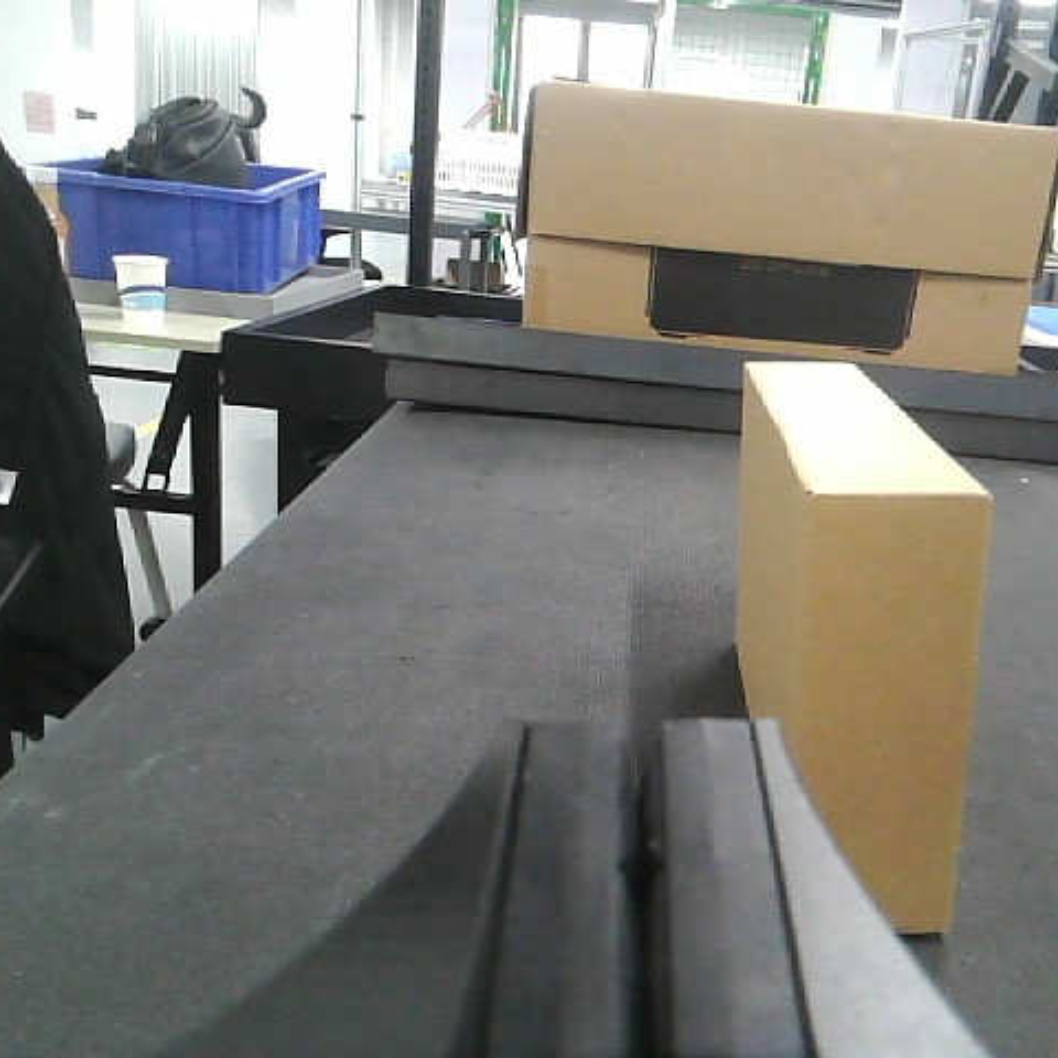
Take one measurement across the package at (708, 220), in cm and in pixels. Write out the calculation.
Real size: about 46.2 cm
Opposite edges: (525, 203), (1041, 252)
Size in the image = sqrt((1041 - 525)^2 + (252 - 203)^2) = 518 px
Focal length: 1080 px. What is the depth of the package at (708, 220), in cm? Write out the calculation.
Distance from the camera = focal length * real size / size in the image = 1080 * 46.2 / 518 = 96.3 cm
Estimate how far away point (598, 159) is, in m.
0.943
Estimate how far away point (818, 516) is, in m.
0.320
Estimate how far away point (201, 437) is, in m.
1.544
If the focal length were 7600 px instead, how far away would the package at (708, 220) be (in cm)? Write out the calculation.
Distance from the camera = focal length * real size / size in the image = 7600 * 46.2 / 518 = 677.8 cm
